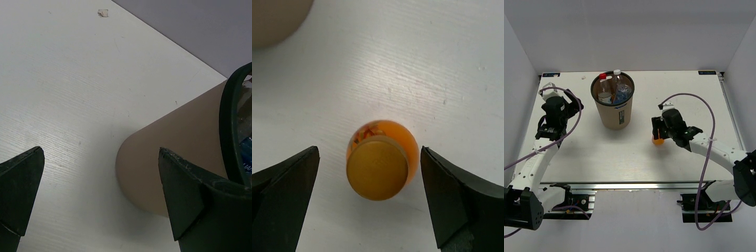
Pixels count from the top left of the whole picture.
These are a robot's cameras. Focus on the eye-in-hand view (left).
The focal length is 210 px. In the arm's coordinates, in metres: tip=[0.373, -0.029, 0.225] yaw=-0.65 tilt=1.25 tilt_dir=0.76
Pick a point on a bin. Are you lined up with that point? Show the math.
Bin: at (174, 157)
Where the gripper would land if it went straight down: (47, 176)
Error right in the picture ≈ 0.027 m
Error up in the picture ≈ -0.011 m, after correcting for the viewing angle (in raw pixels, the point is above the landing spot)
Picture right, in the arm's axes = (cos(yaw), sin(yaw)) = (cos(-0.65), sin(-0.65)) = (0.796, -0.605)
Picture up, in the arm's axes = (-sin(yaw), cos(yaw)) = (0.605, 0.796)
Move = error right × picture right + error up × picture up = 0.027 × (0.796, -0.605) + (-0.011) × (0.605, 0.796) = (0.015, -0.025) m
New position = tip + move = (0.373, -0.029) + (0.015, -0.025) = (0.388, -0.054) m
Length of the move = √(0.015² + (-0.025)²) = 0.029 m
Lined up (within 0.02 m)? 0.029 ≥ 0.02, so no
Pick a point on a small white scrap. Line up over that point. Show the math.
Small white scrap: at (102, 12)
Where the gripper would land if it went straight down: (47, 176)
Error right in the picture ≈ 0.083 m
Error up in the picture ≈ 0.363 m
Picture right, in the arm's axes = (cos(yaw), sin(yaw)) = (cos(-0.65), sin(-0.65)) = (0.796, -0.605)
Picture up, in the arm's axes = (-sin(yaw), cos(yaw)) = (0.605, 0.796)
Move = error right × picture right + error up × picture up = 0.083 × (0.796, -0.605) + 0.363 × (0.605, 0.796) = (0.286, 0.239) m
New position = tip + move = (0.373, -0.029) + (0.286, 0.239) = (0.659, 0.210) m
Length of the move = √(0.286² + 0.239²) = 0.373 m
Lined up to begin with (within 0.02 m)? 0.373 ≥ 0.02, so no
